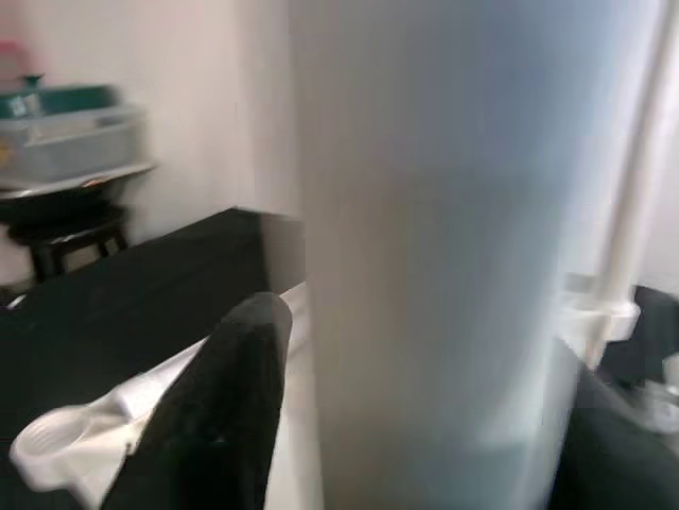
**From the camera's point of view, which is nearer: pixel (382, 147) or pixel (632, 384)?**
pixel (382, 147)

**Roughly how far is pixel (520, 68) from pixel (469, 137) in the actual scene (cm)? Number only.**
0.9

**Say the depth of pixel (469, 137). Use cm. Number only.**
4.8

